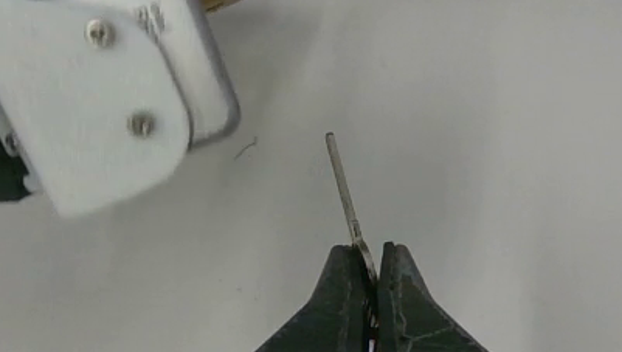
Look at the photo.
**Question:** the spot at pixel (576, 211) vs the spot at pixel (278, 351), which is further away
Answer in JSON.
**Answer:** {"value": "spot at pixel (576, 211)"}

**Question:** distance from camera to the spot at pixel (221, 220) in meters? No need to be exact. Answer in JSON.
**Answer:** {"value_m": 0.33}

**Question:** Depth of the spot at pixel (585, 51) from the viewer in meters? No need to be exact. Answer in JSON.
**Answer:** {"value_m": 0.35}

**Question:** Estimate the distance from the camera to the spot at pixel (106, 16). Measure in meters. No need to be exact. Answer in JSON.
**Answer:** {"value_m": 0.14}

**Question:** So how far away from us is the spot at pixel (540, 189) in this picture in meters? No need to be exact. Answer in JSON.
**Answer:** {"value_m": 0.32}

